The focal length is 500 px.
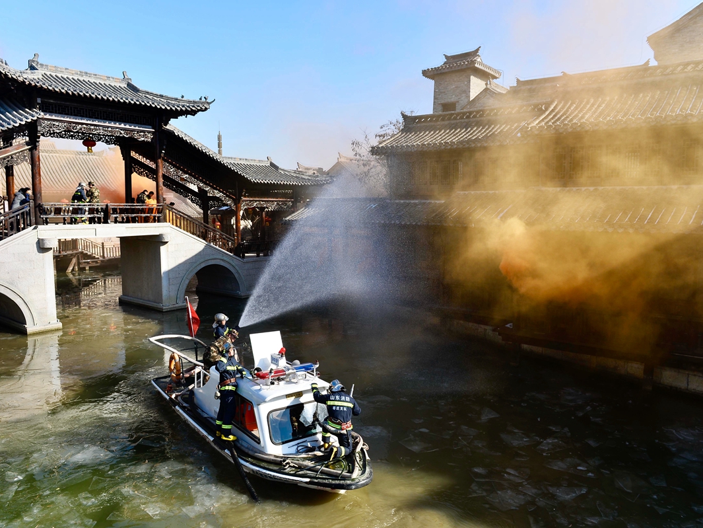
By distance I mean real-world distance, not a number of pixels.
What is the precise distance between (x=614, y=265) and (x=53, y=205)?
68.9ft

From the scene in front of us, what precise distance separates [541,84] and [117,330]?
108ft

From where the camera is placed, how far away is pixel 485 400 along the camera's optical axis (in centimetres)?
1408

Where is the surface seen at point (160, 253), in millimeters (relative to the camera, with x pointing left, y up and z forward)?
(9217, 511, 24245)

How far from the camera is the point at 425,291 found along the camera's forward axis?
2072 cm

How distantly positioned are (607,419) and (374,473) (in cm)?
644

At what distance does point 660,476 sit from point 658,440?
170 centimetres

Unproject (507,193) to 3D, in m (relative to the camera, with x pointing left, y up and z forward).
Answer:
(-5.96, 2.69, 19.17)

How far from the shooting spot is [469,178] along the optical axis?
21002mm

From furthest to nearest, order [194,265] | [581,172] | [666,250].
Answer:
[194,265] → [581,172] → [666,250]

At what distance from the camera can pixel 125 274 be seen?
88.7ft

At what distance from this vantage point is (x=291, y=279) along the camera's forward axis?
30670 millimetres

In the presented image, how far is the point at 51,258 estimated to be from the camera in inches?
799

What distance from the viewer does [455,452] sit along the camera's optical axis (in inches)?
443

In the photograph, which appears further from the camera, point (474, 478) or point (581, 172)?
point (581, 172)

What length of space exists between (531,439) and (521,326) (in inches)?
231

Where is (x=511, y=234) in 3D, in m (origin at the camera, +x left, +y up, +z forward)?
(-5.53, 1.00, 17.35)

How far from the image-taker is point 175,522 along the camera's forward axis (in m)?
8.90

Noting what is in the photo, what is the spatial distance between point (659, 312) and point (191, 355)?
1507 centimetres

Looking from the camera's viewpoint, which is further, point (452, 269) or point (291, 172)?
point (291, 172)

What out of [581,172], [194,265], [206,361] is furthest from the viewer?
[194,265]

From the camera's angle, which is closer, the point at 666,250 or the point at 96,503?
the point at 96,503

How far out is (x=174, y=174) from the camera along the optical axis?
1123 inches
